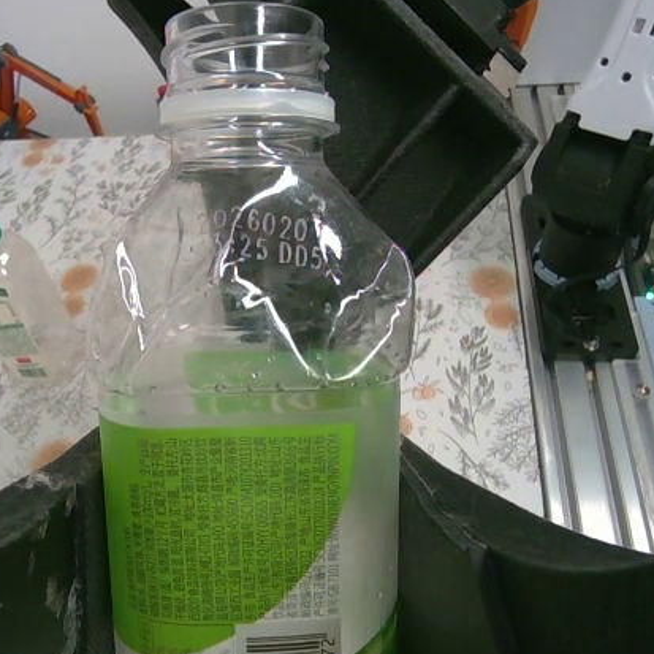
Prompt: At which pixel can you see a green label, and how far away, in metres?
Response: (250,444), 0.093m

